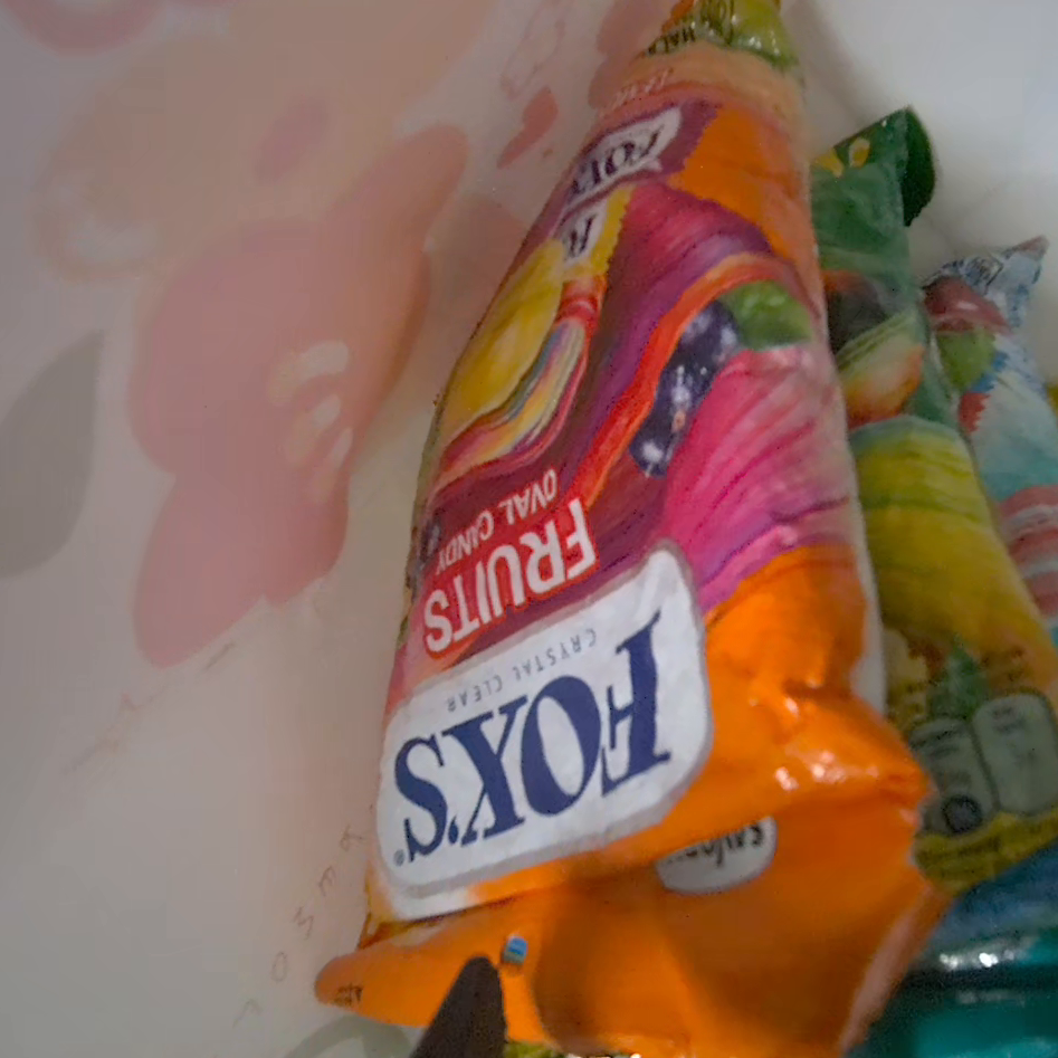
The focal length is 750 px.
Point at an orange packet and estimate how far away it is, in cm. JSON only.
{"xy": [604, 549], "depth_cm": 10.4}
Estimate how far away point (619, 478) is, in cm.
10.5
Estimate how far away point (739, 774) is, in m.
0.077
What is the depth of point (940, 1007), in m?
0.085
